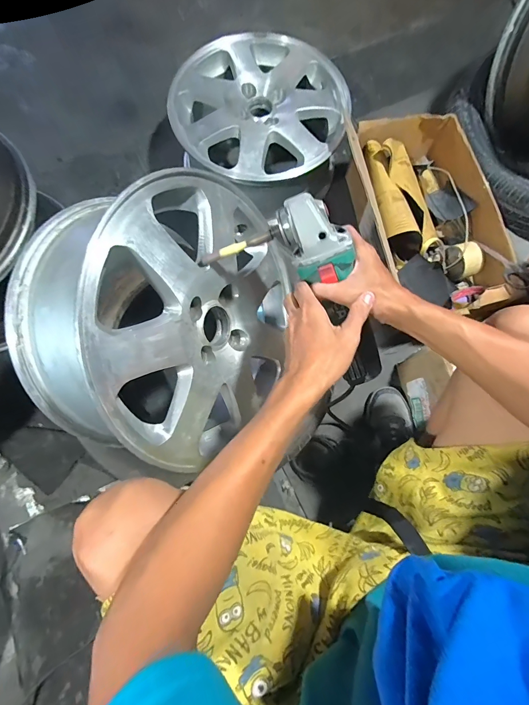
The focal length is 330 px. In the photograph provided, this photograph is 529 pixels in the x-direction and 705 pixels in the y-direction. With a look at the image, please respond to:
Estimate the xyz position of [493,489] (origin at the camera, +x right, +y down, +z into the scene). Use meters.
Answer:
(0.272, 0.163, 0.396)

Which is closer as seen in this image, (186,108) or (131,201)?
(131,201)

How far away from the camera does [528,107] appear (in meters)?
0.793

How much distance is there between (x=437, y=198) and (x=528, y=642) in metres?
0.951

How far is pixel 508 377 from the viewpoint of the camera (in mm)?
342

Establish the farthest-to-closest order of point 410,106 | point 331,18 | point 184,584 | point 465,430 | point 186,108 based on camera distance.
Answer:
point 331,18 > point 410,106 > point 186,108 > point 465,430 > point 184,584

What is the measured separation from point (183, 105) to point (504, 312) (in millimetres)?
799

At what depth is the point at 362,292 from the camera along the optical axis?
1.275 ft

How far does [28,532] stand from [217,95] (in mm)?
1047

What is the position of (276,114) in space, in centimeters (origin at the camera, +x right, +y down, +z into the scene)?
(2.8, -54.9, 76.9)

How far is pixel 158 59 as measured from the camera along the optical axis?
40.88 inches

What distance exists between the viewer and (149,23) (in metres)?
1.033

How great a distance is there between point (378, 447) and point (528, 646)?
0.543 m

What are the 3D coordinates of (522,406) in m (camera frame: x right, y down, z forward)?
(0.268, 0.056, 0.346)

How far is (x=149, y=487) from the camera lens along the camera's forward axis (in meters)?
0.321

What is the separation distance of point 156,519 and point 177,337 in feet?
0.667

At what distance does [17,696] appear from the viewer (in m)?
0.651

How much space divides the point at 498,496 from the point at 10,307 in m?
0.631

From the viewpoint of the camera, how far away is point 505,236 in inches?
28.29

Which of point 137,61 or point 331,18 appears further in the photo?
point 331,18

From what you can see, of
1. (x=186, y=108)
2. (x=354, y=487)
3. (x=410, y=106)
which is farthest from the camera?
(x=410, y=106)

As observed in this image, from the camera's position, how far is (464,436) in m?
0.449
